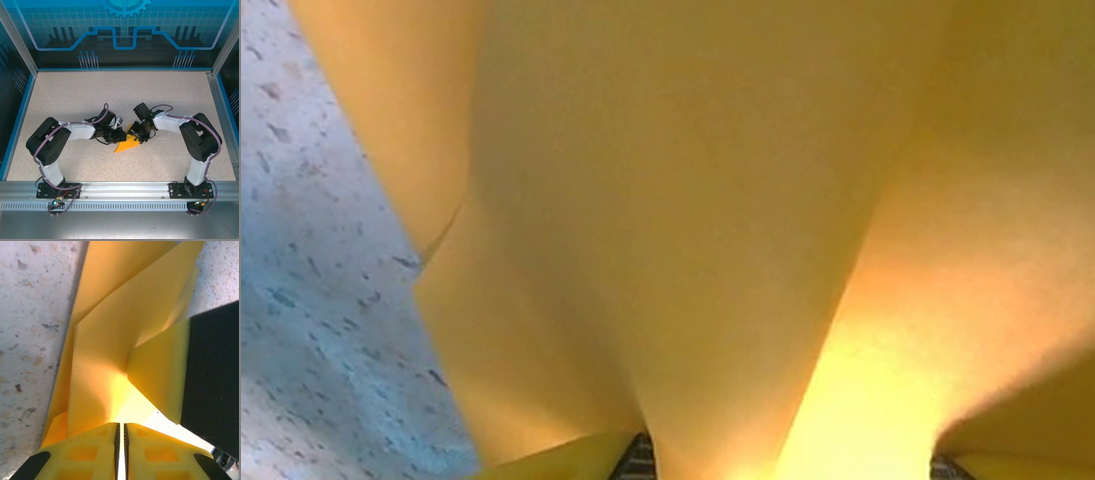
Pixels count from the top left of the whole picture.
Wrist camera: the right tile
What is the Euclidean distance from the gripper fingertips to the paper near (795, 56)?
5.2 centimeters

